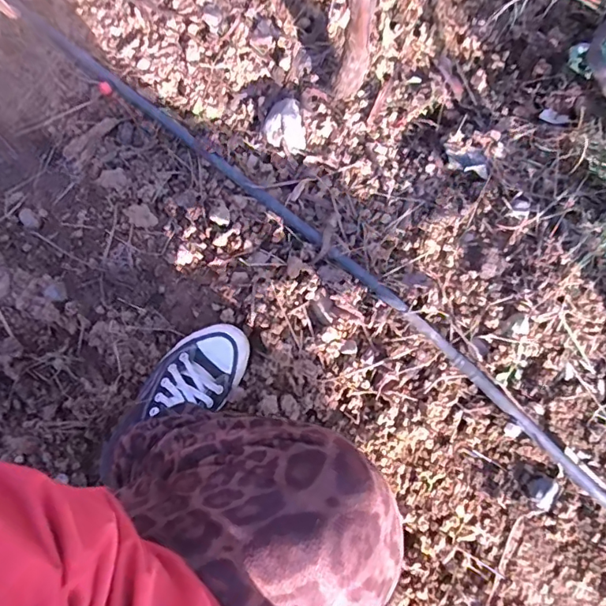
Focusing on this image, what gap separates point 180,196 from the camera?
26.35 inches

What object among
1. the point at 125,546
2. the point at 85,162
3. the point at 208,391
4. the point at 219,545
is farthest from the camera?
the point at 85,162

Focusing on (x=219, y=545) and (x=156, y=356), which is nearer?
(x=219, y=545)

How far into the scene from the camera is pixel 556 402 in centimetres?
61.9

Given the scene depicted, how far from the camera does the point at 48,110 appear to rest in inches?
26.68

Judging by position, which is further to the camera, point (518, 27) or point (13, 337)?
point (518, 27)

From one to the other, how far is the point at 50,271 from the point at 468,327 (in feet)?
1.756

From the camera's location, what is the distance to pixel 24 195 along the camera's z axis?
656 mm

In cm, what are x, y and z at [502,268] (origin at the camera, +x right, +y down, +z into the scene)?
(25.9, -4.5, 64.5)

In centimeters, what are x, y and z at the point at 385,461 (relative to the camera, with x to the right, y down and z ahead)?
(9.8, 18.7, 58.8)

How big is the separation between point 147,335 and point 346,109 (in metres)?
0.411

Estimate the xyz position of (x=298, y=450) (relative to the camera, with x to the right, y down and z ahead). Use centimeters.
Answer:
(-0.3, 8.6, 29.1)

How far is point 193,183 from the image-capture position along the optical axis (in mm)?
672

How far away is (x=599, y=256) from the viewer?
0.643 metres

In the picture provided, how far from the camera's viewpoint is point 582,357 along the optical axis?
24.98 inches

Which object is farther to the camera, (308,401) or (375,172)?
(375,172)

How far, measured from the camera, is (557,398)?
0.620 m

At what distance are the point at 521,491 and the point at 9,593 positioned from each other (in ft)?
1.868

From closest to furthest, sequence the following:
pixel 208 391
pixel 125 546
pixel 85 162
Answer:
pixel 125 546 → pixel 208 391 → pixel 85 162

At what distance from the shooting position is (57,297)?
2.061ft

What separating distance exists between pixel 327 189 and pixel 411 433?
33.5cm

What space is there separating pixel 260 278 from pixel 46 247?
0.915 ft

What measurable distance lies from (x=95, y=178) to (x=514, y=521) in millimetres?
679
